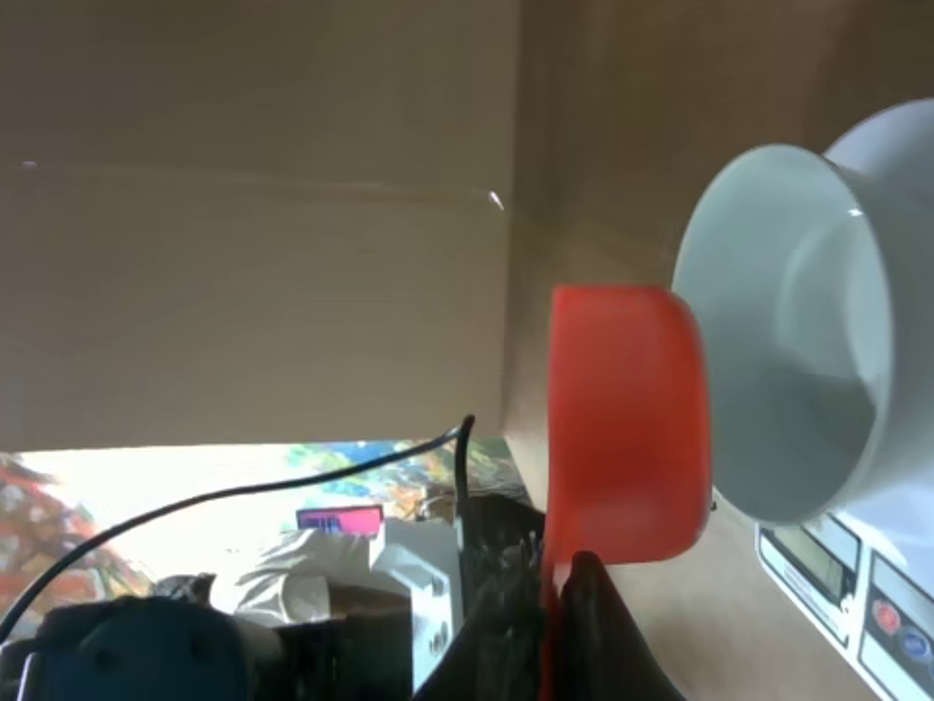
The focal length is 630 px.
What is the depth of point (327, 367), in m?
0.99
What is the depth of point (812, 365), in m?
0.24
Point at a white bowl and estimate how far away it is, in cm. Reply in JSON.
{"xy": [827, 285], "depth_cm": 23.2}
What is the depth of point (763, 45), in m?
0.34
